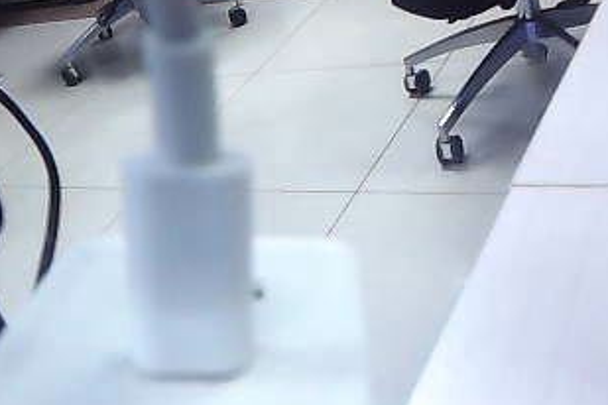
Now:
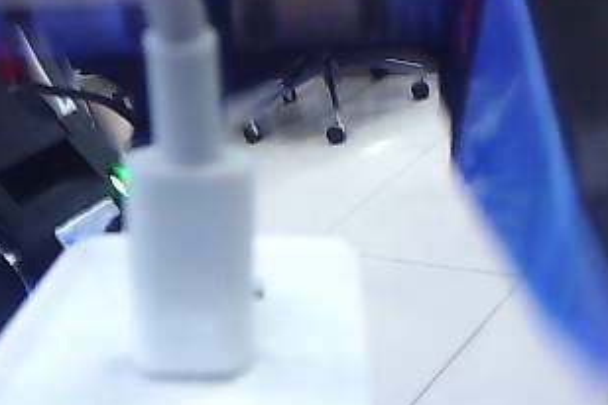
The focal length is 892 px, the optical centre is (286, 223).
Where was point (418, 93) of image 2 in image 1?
[236, 19]
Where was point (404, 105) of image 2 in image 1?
[223, 32]
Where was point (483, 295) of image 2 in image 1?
[324, 214]
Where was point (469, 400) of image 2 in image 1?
hidden
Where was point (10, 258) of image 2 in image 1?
out of view
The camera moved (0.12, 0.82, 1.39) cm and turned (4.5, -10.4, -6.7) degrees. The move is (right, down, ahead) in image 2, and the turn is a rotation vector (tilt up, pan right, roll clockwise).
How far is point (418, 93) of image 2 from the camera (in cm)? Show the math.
In image 1: (236, 19)
Lens distortion: small
Without the rotation = (236, 19) rotated by (-4.5, 10.4, 6.7) degrees = (418, 95)
Disparity in y = 95 - 93 = 2 px, too small to triangulate
Depth by eye: about 318.9 cm
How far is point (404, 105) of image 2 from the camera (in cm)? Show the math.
In image 1: (223, 32)
Lens distortion: small
Without the rotation = (223, 32) rotated by (-4.5, 10.4, 6.7) degrees = (403, 107)
Disparity in y = 107 - 105 = 2 px, too small to triangulate
Depth by eye: about 309.6 cm
